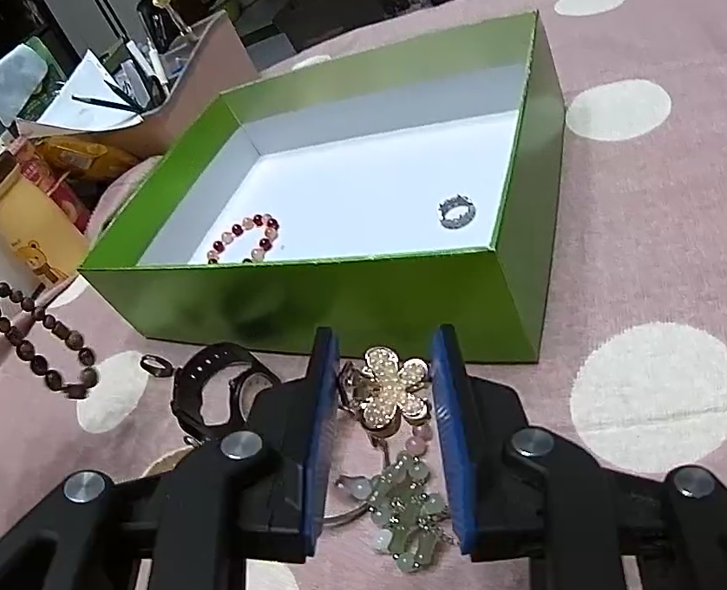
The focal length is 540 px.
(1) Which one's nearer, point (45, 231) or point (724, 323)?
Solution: I'd say point (724, 323).
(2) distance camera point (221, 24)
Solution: Maybe 0.564 m.
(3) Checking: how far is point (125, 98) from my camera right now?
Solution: I'd estimate 0.517 m.
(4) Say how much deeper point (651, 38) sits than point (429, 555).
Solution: Approximately 0.148 m.
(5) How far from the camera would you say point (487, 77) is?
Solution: Somewhere near 0.329 m.
